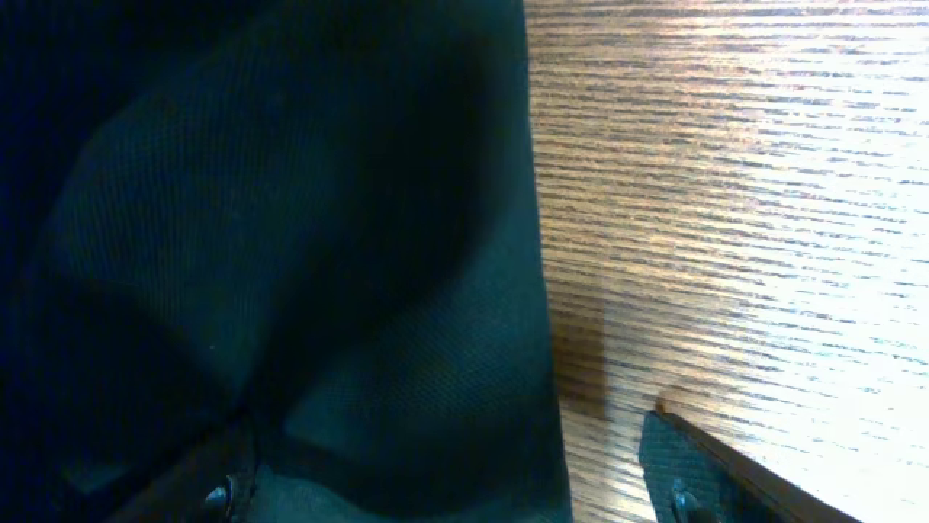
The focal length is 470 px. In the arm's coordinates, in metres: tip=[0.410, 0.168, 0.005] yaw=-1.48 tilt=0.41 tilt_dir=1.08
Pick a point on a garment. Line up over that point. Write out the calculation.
Garment: at (272, 260)
Spot straight below the gripper: (460, 430)
Gap right in the image ≈ -0.034 m
Gap up in the image ≈ 0.035 m
Image right, in the arm's axes = (cos(yaw), sin(yaw)) = (cos(-1.48), sin(-1.48)) = (0.091, -0.996)
Image up, in the arm's axes = (-sin(yaw), cos(yaw)) = (0.996, 0.091)
Move = gap right · image right + gap up · image up = -0.034 · (0.091, -0.996) + 0.035 · (0.996, 0.091) = (0.032, 0.037) m
New position = tip + move = (0.410, 0.168) + (0.032, 0.037) = (0.442, 0.205) m
Length of the move = √(0.032² + 0.037²) = 0.049 m
Lined up to begin with (within 0.02 m)? 0.049 ≥ 0.02, so no
